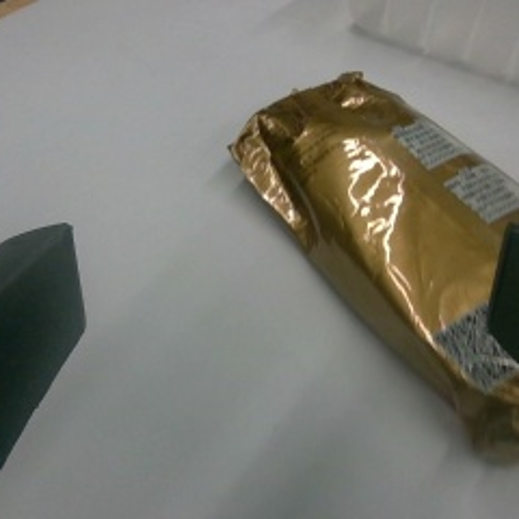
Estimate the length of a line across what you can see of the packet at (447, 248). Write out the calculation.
True size ≈ 7.8 cm
Endpoints: (366, 320), (518, 186)
Size in pixels = √((518 − 366)² + (320 − 186)²) = 203 px
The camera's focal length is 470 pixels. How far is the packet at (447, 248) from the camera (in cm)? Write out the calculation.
Depth = focal length × true size ÷ size in pixels = 470 × 7.8 ÷ 203 = 18.1 cm
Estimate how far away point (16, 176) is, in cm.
23.3
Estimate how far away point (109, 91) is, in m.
0.273
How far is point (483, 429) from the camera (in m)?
0.136
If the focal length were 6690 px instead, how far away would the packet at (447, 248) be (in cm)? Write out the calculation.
Depth = focal length × true size ÷ size in pixels = 6690 × 7.8 ÷ 203 = 257.1 cm
